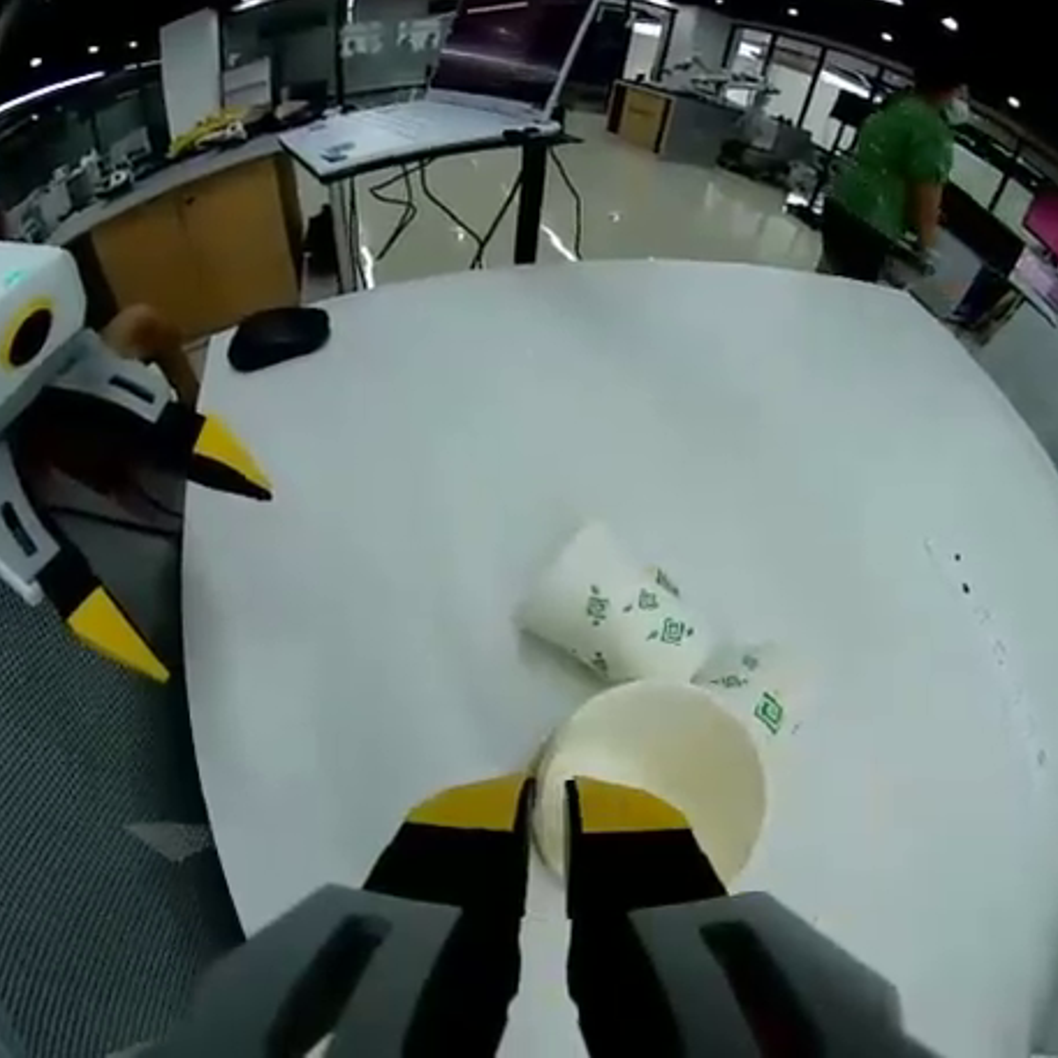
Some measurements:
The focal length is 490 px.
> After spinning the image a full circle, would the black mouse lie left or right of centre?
left
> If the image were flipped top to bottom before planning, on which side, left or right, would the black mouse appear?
left
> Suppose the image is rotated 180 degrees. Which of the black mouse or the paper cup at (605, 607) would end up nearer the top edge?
the paper cup
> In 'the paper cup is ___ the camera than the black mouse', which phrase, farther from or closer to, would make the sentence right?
closer to
